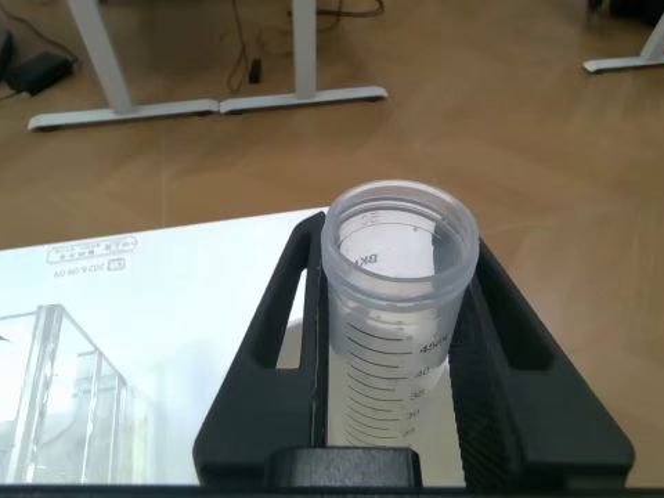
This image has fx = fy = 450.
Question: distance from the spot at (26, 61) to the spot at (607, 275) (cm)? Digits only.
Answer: 211.0

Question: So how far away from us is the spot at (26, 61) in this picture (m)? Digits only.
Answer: 1.726

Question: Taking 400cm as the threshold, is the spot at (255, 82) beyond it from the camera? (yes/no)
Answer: no

